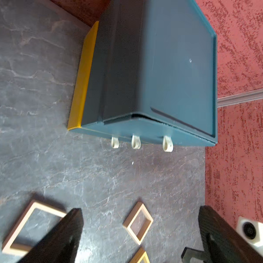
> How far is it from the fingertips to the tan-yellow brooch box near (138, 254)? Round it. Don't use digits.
Sixteen inches
